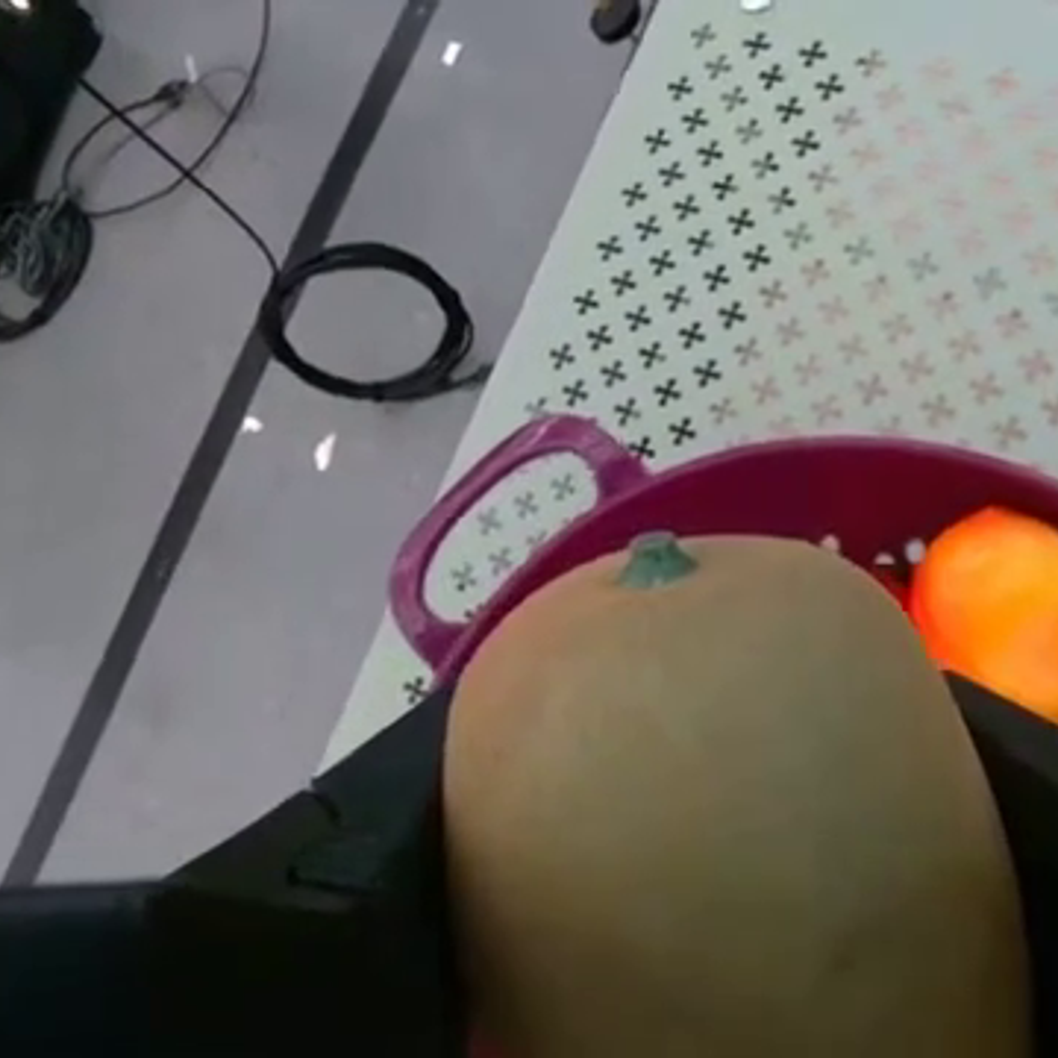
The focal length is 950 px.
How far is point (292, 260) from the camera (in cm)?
166.3
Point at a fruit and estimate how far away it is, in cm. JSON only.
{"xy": [733, 891], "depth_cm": 6.8}
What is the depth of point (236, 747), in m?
1.511
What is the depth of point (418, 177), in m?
1.595
